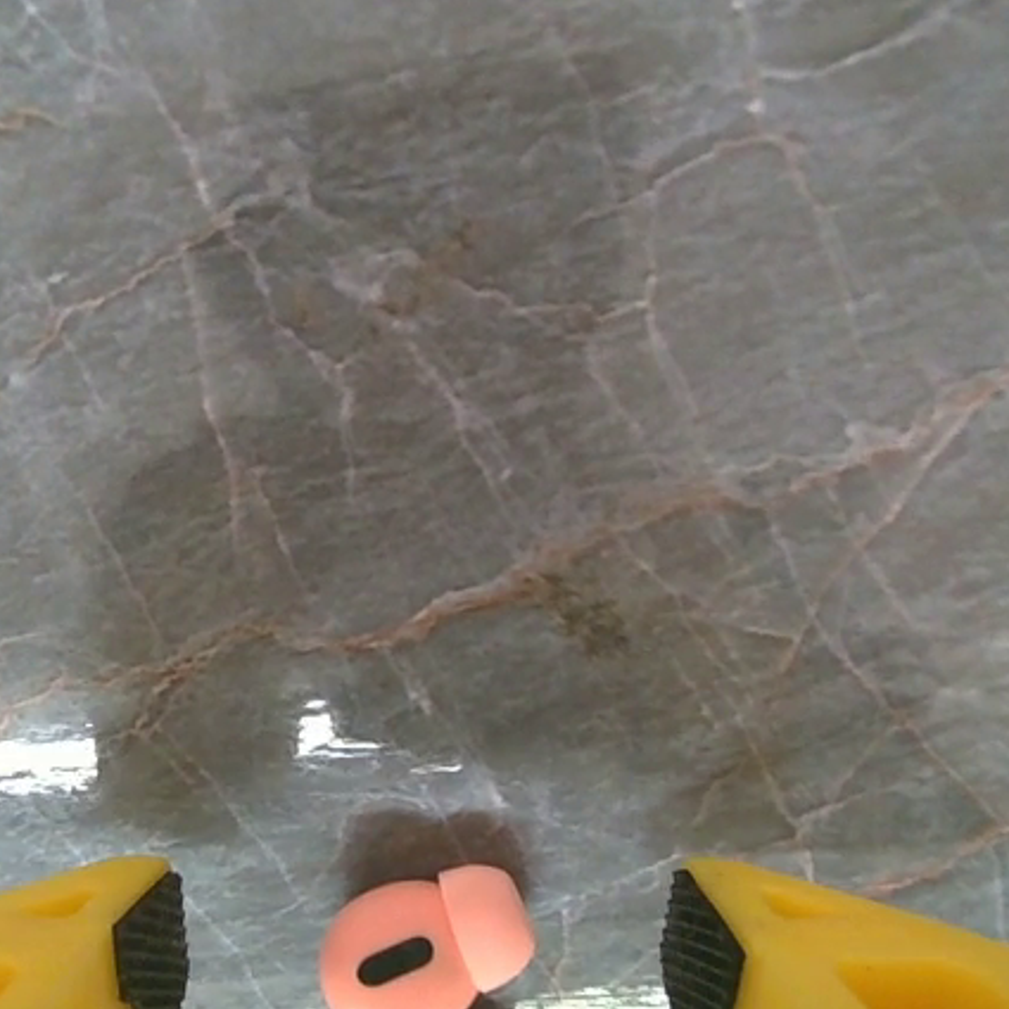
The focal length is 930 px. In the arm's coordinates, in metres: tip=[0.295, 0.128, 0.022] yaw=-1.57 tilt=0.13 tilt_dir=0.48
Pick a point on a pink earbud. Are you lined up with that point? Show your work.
Pink earbud: at (423, 957)
Going straight down, the gripper lands at: (425, 887)
Error right in the picture ≈ 0.000 m
Error up in the picture ≈ -0.006 m
Picture right, in the arm's axes = (cos(yaw), sin(yaw)) = (cos(-1.57), sin(-1.57)) = (0.001, -1.000)
Picture up, in the arm's axes = (-sin(yaw), cos(yaw)) = (1.000, 0.001)
Move = error right × picture right + error up × picture up = 0.000 × (0.001, -1.000) + (-0.006) × (1.000, 0.001) = (-0.006, 0.000) m
Target = tip + move = (0.295, 0.128) + (-0.006, 0.000) = (0.289, 0.128) m
Distance to move = √((-0.006)² + 0.000²) = 0.006 m
Lined up (within 0.02 m)? 0.006 < 0.02, so yes
